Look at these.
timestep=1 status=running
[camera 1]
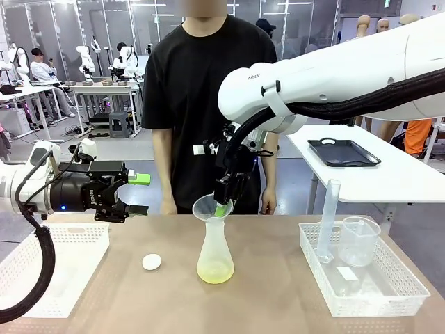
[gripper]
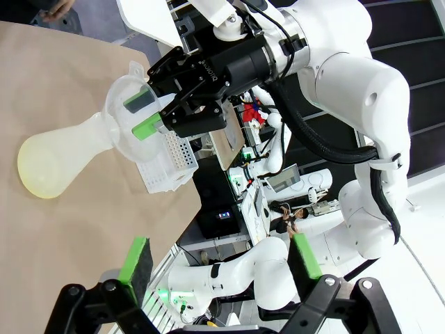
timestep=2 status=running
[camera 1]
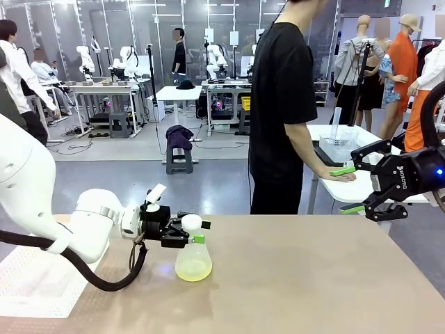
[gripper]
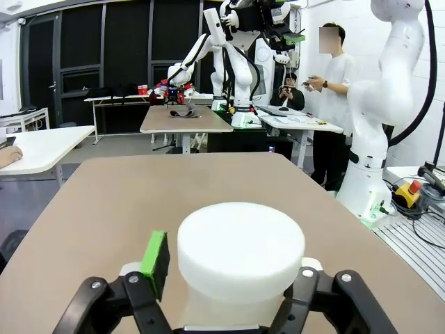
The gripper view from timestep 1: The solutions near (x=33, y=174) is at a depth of 0.30m.
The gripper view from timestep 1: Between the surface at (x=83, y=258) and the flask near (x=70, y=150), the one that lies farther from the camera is the surface at (x=83, y=258).
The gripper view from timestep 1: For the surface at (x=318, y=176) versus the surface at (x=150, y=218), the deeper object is the surface at (x=318, y=176).
